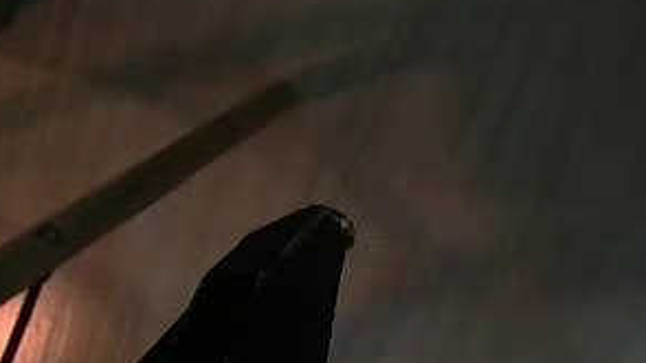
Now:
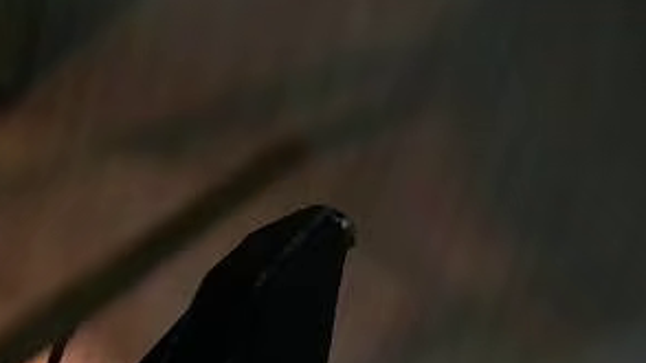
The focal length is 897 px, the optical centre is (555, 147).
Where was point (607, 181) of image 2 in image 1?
[601, 144]
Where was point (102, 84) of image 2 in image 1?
[88, 19]
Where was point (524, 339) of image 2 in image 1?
[509, 299]
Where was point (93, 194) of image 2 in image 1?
[75, 132]
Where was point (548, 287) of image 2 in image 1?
[536, 247]
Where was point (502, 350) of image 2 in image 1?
[486, 309]
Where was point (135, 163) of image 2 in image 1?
[119, 102]
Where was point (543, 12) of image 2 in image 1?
out of view
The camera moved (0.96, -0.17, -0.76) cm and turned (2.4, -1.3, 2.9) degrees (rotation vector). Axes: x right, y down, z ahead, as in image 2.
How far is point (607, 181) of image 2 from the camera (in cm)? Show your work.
Same point in image 1: (601, 144)
Lens distortion: small
Without the rotation = (601, 144) rotated by (-2.4, 1.3, -2.9) degrees = (622, 179)
Shift in x = 622 − 607 = 15 px
Pixels from centre = 622 − 555 = 67 px
Depth = (focal length × move right − pixels from centre × move ahead) ÷ shift = (897 × 0.96 − 67 × (-0.76)) ÷ 15 = (861.12 − (-50.92)) ÷ 15 = 912.04 ÷ 15 = 60.8 cm
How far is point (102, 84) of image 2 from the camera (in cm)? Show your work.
Same point in image 1: (88, 19)
Lens distortion: small
Without the rotation = (88, 19) rotated by (-2.4, 1.3, -2.9) degrees = (111, 81)
Shift in x = 111 − 102 = 9 px, too small to triangulate
Depth by eye ≈ 64.1 cm
